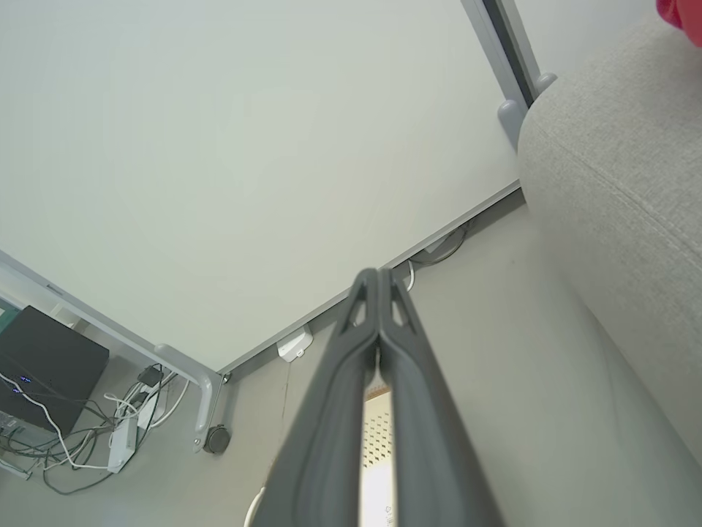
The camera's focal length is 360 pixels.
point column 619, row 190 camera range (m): 0.239
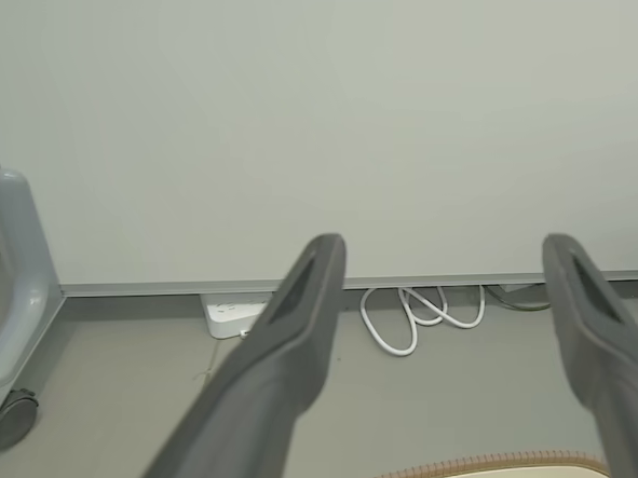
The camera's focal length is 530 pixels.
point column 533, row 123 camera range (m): 0.636
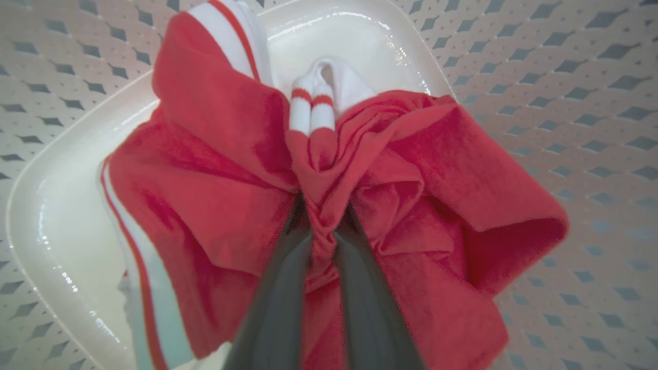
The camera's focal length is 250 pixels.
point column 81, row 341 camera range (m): 0.130
